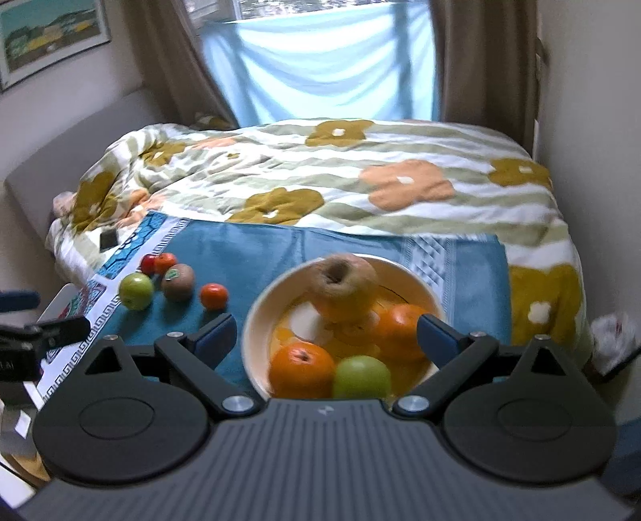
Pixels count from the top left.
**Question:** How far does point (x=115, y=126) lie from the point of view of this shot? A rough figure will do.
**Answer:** about 50 inches

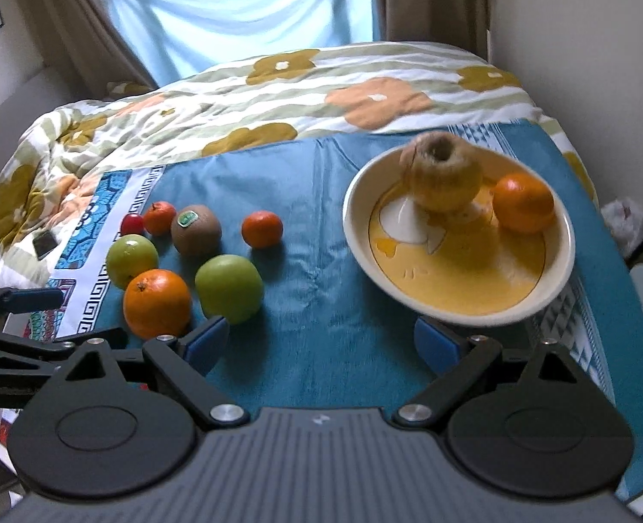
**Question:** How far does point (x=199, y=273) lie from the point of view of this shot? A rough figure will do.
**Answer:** about 9 inches

